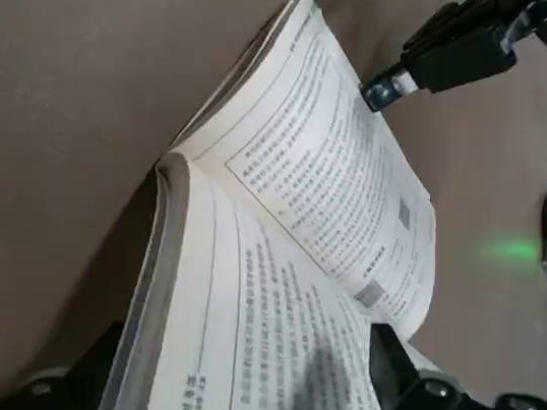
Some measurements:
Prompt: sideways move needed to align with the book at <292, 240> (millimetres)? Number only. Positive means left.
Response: -15

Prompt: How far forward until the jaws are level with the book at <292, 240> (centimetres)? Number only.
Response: 7.4

